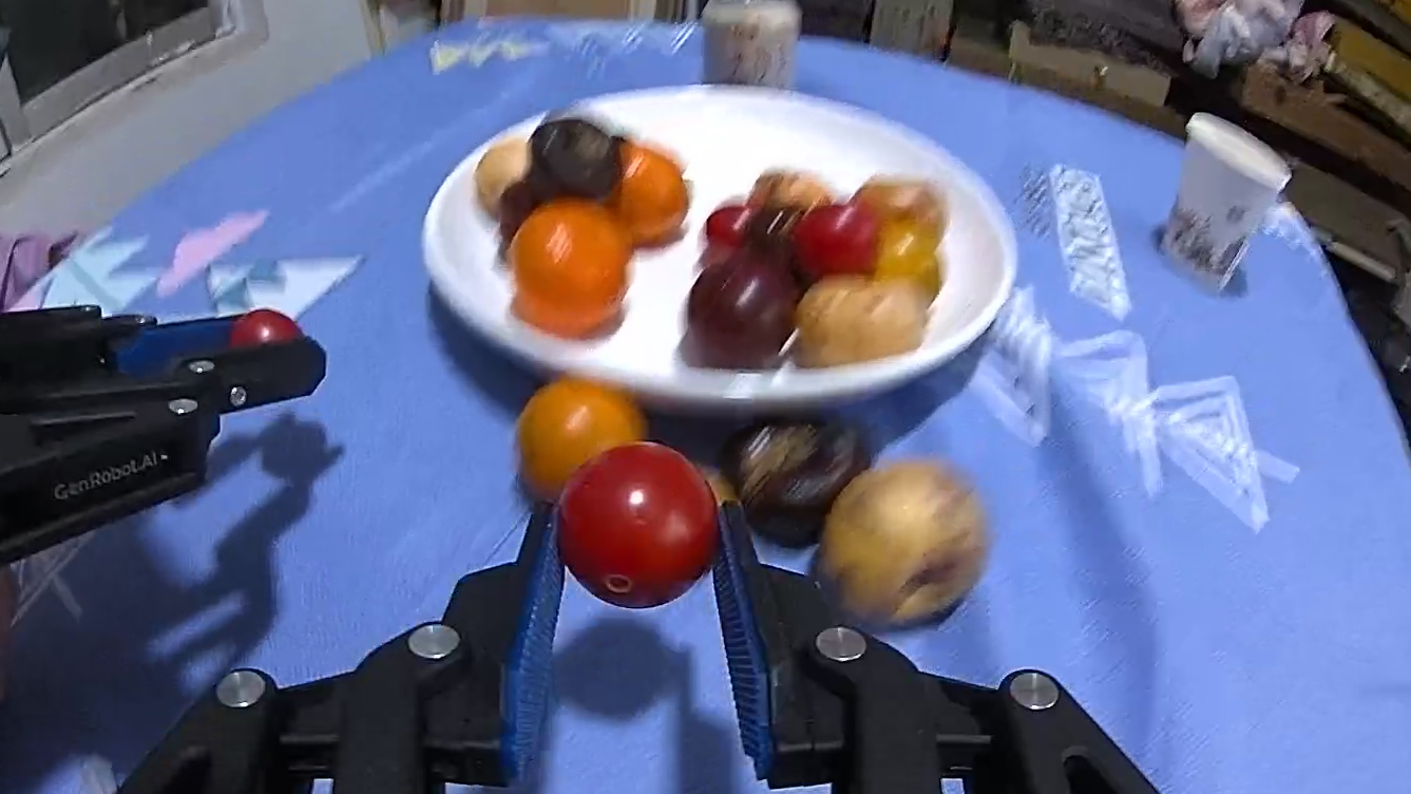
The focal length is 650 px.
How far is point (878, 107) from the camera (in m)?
0.439
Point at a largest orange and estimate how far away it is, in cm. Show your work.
Position in the image: (568, 252)
Endpoints: (509, 259), (627, 276)
Size in the image = sqrt((627 - 509)^2 + (276 - 259)^2) = 119 px
Actual size ≈ 4.3 cm
Depth = focal length * actual size / size in the image = 650 * 4.3 / 119 = 23.5 cm
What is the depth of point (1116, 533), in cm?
17.3
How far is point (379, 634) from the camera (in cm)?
16.7
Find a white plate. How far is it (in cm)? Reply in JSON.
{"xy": [726, 138], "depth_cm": 36.3}
